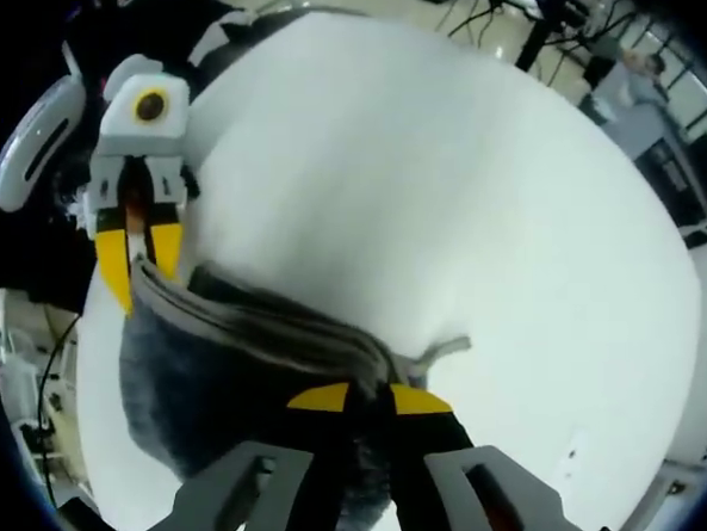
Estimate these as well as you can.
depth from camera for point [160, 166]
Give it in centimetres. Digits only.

13.5

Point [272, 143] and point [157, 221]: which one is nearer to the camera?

point [157, 221]

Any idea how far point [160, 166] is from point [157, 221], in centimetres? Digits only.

4.9

